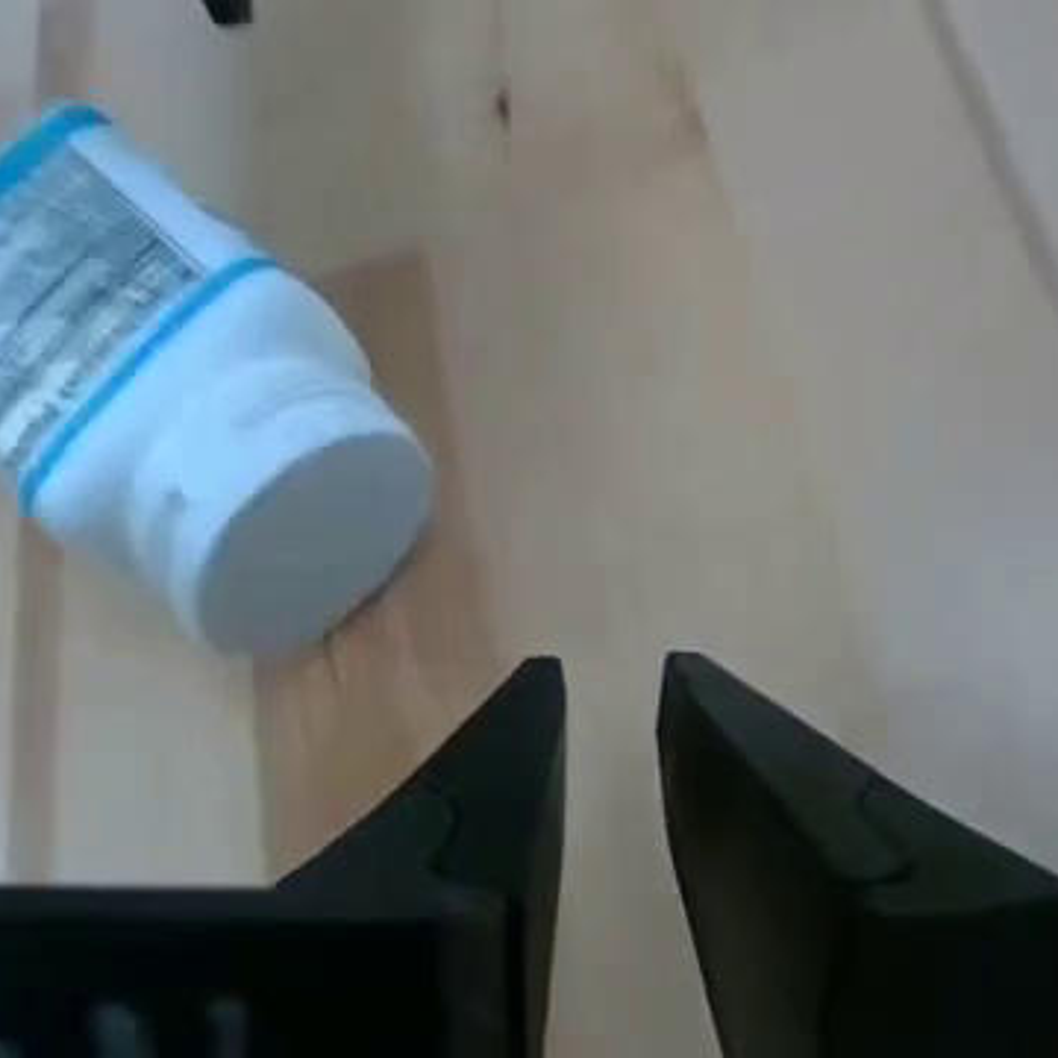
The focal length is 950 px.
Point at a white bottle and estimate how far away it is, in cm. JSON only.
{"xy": [142, 365], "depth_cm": 12.2}
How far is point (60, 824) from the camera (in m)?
0.148
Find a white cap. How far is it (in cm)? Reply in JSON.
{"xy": [280, 512], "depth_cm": 12.1}
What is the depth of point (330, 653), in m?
0.148
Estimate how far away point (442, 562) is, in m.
0.150
